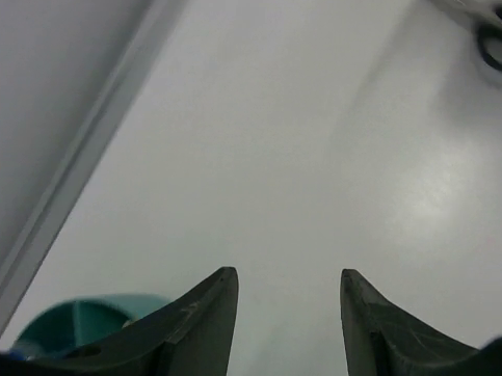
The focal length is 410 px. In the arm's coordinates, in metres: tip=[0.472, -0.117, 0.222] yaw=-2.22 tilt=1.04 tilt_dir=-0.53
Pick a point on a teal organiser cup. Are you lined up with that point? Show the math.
Teal organiser cup: pixel (75, 323)
Where the gripper would land if it went straight down: (344, 285)
Gap right in the image ≈ -0.189 m
Gap up in the image ≈ -0.028 m
Image right, in the arm's axes = (cos(yaw), sin(yaw)) = (cos(-2.22), sin(-2.22)) = (-0.605, -0.797)
Image up, in the arm's axes = (-sin(yaw), cos(yaw)) = (0.797, -0.605)
Move = gap right · image right + gap up · image up = -0.189 · (-0.605, -0.797) + (-0.028) · (0.797, -0.605) = (0.092, 0.168) m
Target = tip + move = (0.472, -0.117) + (0.092, 0.168) = (0.564, 0.051) m
Distance to move = √(0.092² + 0.168²) = 0.192 m
Lined up (within 0.02 m)? 0.192 ≥ 0.02, so no
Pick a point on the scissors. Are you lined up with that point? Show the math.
Scissors: pixel (495, 25)
Where the gripper would land if it went straight down: (344, 285)
Gap right in the image ≈ 0.137 m
Gap up in the image ≈ 0.223 m
Image right, in the arm's axes = (cos(yaw), sin(yaw)) = (cos(-2.22), sin(-2.22)) = (-0.605, -0.797)
Image up, in the arm's axes = (-sin(yaw), cos(yaw)) = (0.797, -0.605)
Move = gap right · image right + gap up · image up = 0.137 · (-0.605, -0.797) + 0.223 · (0.797, -0.605) = (0.095, -0.244) m
Target = tip + move = (0.472, -0.117) + (0.095, -0.244) = (0.567, -0.361) m
Distance to move = √(0.095² + (-0.244)²) = 0.262 m
Lined up (within 0.02 m)? 0.262 ≥ 0.02, so no
